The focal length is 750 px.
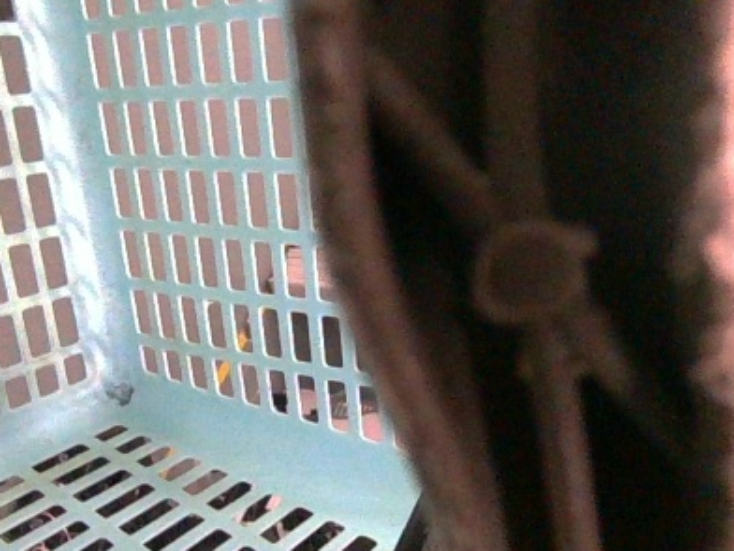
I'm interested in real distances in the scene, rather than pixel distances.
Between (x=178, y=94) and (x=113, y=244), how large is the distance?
0.081 metres

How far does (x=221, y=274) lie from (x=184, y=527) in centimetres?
10.7

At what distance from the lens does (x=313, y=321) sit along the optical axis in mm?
287

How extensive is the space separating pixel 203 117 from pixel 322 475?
148 mm

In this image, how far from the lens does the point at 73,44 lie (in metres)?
0.312

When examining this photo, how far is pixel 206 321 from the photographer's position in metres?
0.320

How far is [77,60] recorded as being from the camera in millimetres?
314

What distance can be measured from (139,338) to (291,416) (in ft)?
0.287

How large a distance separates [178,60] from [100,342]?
13.2 cm

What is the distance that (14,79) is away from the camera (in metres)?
0.317

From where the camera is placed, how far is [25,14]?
0.309 metres

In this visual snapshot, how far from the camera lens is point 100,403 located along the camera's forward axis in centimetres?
35.3

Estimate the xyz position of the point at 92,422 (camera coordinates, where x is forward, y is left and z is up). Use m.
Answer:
(0.348, 0.126, -0.068)

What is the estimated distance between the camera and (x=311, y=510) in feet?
0.949

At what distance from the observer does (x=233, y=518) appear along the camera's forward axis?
0.285 metres

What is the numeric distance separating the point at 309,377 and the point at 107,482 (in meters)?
0.114

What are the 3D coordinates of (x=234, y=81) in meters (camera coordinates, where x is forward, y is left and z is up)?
(0.282, 0.048, 0.071)

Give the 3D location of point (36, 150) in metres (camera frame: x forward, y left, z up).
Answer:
(0.333, 0.142, 0.053)
